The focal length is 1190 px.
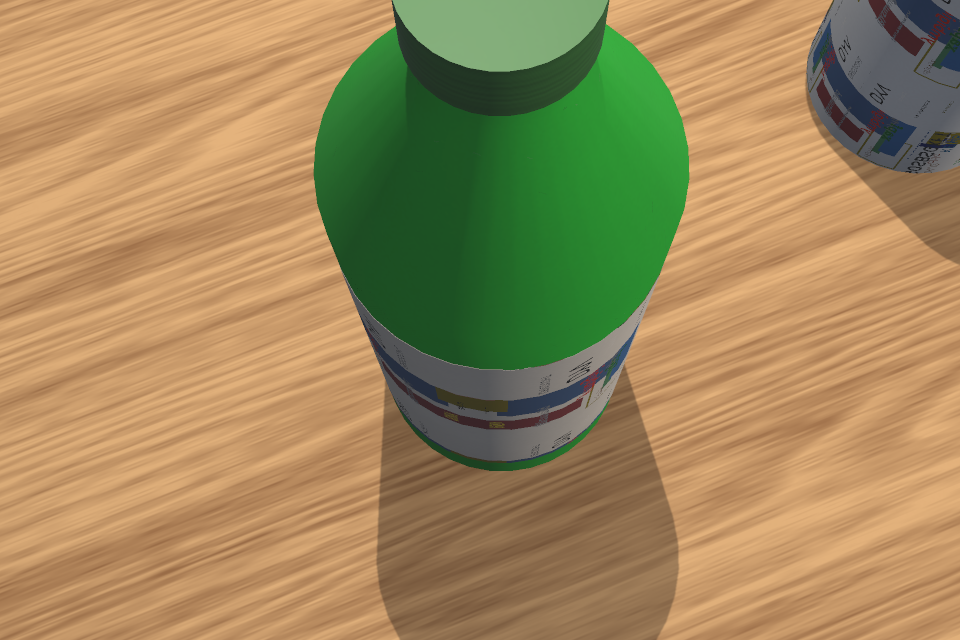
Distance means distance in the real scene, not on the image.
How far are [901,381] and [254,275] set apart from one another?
19.6cm

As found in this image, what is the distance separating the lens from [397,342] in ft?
0.765

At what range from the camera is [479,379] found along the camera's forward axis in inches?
9.28

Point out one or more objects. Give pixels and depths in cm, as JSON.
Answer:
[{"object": "bottle", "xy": [501, 216], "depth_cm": 18.7}]

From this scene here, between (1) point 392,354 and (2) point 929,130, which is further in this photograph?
(2) point 929,130

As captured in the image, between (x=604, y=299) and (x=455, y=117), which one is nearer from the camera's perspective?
(x=455, y=117)

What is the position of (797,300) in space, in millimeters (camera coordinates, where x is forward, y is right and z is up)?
(357, 96, 6)

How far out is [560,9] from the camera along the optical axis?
0.156 meters

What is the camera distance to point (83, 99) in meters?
0.381

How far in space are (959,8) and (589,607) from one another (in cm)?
18.3

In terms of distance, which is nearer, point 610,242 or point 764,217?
point 610,242

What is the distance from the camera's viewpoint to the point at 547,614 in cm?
33.3

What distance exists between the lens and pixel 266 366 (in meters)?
0.355

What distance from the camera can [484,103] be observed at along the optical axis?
0.163 metres

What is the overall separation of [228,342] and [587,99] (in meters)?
0.204

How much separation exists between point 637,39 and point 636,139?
0.654 ft

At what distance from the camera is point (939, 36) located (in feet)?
0.969

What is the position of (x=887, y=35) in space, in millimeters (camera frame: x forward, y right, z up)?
(311, 107, 74)
